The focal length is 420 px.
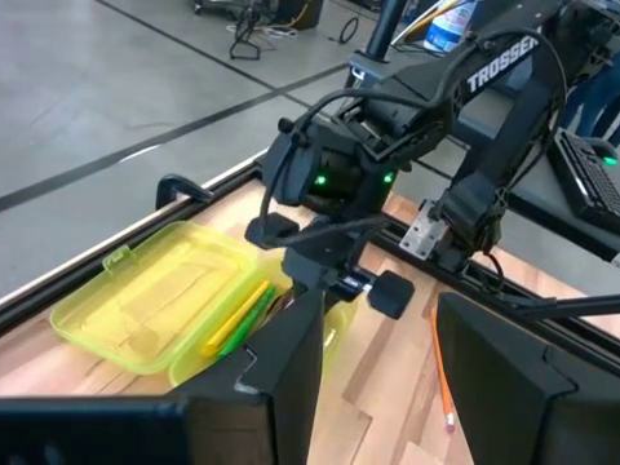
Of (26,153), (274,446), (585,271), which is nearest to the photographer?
(274,446)

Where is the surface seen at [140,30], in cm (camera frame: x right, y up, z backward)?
(-131.1, 156.8, -334.9)

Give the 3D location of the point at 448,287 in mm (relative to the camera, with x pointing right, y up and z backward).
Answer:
(224, -89, -658)

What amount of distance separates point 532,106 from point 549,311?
11.94 inches

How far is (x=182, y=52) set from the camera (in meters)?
3.249

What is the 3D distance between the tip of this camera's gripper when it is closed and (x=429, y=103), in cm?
29.3

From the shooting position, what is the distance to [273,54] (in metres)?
3.719

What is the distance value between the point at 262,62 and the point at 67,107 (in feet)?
5.517

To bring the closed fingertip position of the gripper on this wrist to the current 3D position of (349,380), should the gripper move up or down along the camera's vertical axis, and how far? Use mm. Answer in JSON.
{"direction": "down", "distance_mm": 153}

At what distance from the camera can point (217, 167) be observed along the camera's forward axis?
2249 millimetres

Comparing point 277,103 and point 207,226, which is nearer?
point 207,226

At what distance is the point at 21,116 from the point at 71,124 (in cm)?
21.3

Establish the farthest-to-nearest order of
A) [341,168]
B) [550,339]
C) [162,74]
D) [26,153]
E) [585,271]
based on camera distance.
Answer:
[162,74] > [585,271] > [26,153] > [550,339] > [341,168]

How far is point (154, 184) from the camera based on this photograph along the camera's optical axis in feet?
6.629

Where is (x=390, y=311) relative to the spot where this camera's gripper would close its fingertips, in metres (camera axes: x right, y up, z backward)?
(0.060, -0.057, -0.295)

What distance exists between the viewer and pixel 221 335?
48.3 cm

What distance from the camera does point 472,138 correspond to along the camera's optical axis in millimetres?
847

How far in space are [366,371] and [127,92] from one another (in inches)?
101.98

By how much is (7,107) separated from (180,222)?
2.140 m

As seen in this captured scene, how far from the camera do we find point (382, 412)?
0.465 m

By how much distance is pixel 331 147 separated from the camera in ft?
1.158

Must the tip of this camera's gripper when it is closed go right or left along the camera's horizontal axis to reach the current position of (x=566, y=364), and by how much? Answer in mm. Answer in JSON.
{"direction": "right", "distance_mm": 22}

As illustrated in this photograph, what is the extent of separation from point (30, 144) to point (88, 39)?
135.8 centimetres

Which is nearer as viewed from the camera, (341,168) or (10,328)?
(341,168)

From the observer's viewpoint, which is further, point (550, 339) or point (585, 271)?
point (585, 271)

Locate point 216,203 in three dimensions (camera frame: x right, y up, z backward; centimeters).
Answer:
(-14.5, 4.5, -67.0)

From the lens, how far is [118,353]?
44.7 centimetres
